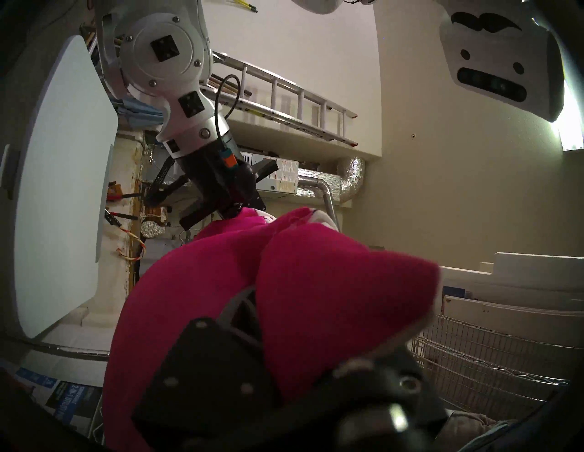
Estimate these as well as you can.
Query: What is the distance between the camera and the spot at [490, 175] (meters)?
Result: 1.577 meters
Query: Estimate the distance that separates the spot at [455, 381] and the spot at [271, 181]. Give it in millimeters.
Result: 1959 millimeters
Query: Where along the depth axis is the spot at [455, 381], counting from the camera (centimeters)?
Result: 61.2 centimeters
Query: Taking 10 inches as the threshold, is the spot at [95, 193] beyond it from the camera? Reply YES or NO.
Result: YES
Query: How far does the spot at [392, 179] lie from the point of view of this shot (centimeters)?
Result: 253.2 centimeters
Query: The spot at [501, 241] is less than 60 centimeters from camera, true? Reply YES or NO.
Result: NO
